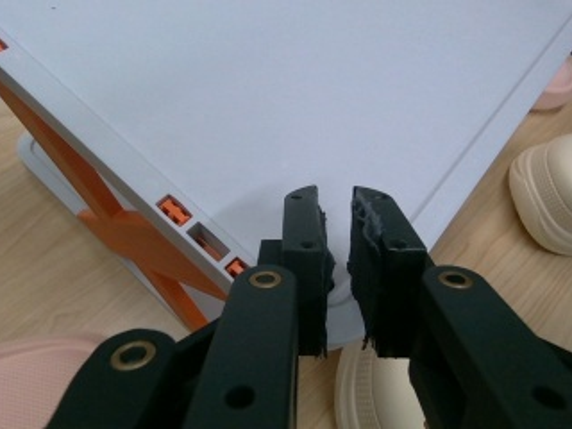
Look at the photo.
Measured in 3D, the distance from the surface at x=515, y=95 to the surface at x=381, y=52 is 2.3 in.
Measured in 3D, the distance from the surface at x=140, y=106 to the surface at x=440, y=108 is 4.3 in.
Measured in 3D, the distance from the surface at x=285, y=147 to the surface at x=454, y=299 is 2.8 in.
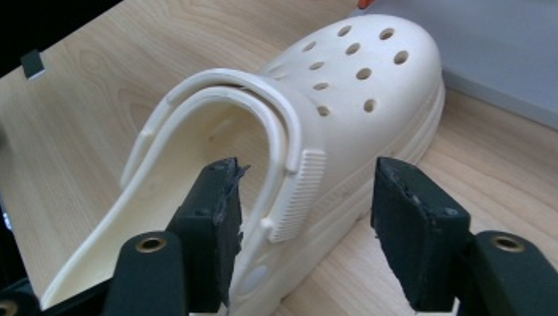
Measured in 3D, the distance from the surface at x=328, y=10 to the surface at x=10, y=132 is 12.4 in.
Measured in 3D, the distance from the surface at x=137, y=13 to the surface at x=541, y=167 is 15.7 in.
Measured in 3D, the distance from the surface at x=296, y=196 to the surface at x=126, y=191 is 3.8 in.
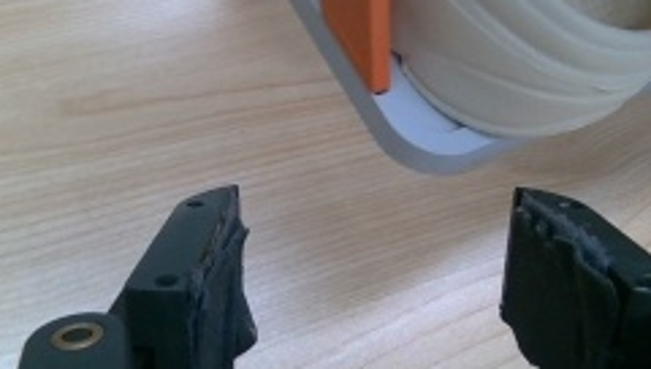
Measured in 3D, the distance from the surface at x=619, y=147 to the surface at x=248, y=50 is 5.8 in.
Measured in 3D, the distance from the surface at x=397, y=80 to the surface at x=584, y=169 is 3.1 in.
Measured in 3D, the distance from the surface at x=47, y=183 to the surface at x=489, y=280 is 5.5 in.
